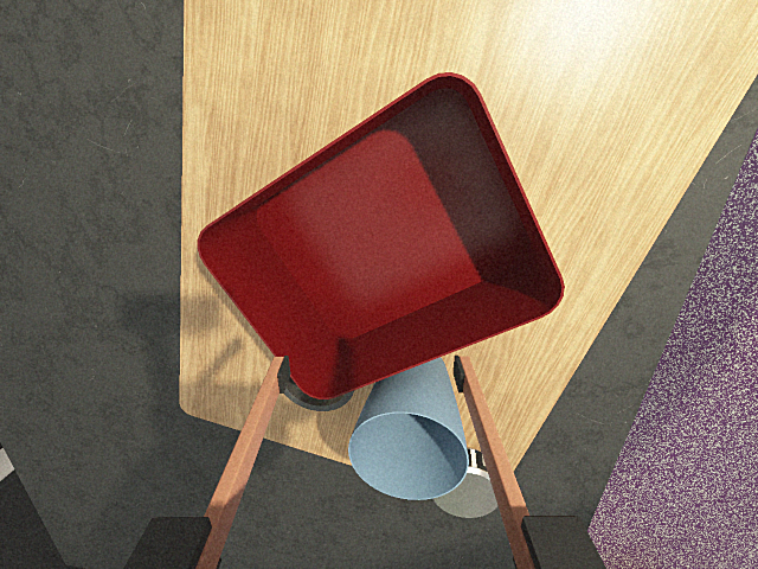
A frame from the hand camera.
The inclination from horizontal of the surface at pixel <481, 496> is 0°.
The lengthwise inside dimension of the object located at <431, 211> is 221 millimetres.
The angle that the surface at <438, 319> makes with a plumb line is 0°.
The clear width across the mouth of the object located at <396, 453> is 97 millimetres.
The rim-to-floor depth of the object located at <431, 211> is 95 millimetres.
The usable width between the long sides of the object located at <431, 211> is 169 millimetres.
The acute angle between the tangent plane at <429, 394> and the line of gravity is 7°.
